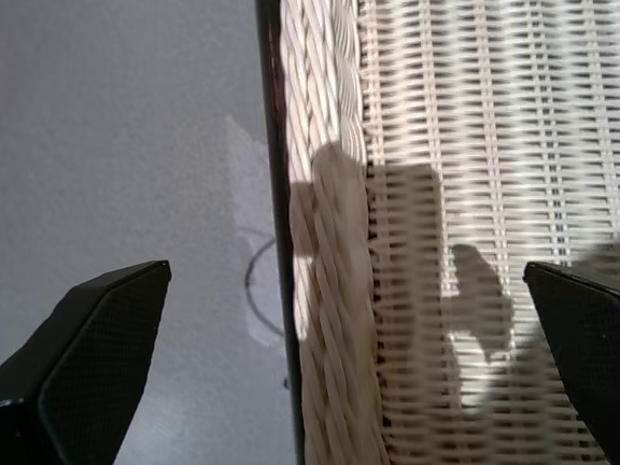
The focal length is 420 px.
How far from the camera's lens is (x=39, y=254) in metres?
0.602

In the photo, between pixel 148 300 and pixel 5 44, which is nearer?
pixel 148 300

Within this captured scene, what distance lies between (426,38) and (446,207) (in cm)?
7.8

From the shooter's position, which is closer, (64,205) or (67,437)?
(67,437)

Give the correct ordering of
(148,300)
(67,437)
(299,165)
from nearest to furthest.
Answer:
1. (67,437)
2. (148,300)
3. (299,165)

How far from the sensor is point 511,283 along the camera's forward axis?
18.3 cm

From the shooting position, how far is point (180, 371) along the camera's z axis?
56.1 centimetres

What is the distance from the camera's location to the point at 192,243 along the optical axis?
573mm

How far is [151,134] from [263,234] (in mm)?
221

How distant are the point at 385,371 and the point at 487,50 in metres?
0.152

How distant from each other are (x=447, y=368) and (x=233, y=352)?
1.373 feet

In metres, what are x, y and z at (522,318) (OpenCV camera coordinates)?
(0.091, 0.037, 0.181)

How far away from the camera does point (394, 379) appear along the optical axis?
17.7cm

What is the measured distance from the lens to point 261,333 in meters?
0.550

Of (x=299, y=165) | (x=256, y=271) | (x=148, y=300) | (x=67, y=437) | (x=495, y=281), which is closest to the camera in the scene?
(x=67, y=437)

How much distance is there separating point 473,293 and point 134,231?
51.4cm

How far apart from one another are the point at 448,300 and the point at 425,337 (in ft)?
0.061

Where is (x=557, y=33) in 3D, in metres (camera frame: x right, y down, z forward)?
(0.114, -0.092, 0.195)

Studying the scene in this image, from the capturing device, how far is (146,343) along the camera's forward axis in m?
0.097

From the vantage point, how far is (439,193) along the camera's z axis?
0.612 ft

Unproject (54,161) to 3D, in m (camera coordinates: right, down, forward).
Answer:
(-0.381, -0.105, 0.615)

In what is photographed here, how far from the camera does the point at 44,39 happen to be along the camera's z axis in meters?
0.637

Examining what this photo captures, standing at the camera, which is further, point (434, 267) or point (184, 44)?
point (184, 44)
